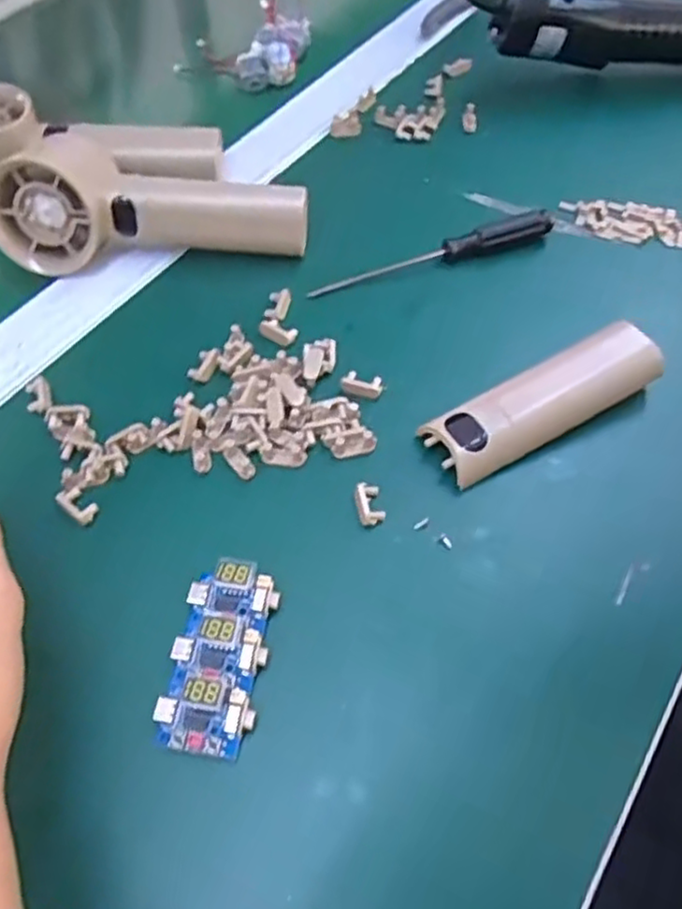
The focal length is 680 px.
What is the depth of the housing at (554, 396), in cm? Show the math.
Opposite edges: (442, 463), (655, 343)
True span parallel to the image plane ≈ 10.4 cm
Apparent span = sqrt((655 - 442)^2 + (463 - 343)^2) = 244 px
Depth = focal length * true span / apparent span = 680 * 10.4 / 244 = 29.0 cm
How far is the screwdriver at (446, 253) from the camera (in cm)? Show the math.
Opposite edges: (308, 293), (554, 222)
True span parallel to the image plane ≈ 13.2 cm
Apparent span = sqrt((554 - 308)^2 + (293 - 222)^2) = 256 px
Depth = focal length * true span / apparent span = 680 * 13.2 / 256 = 35.1 cm
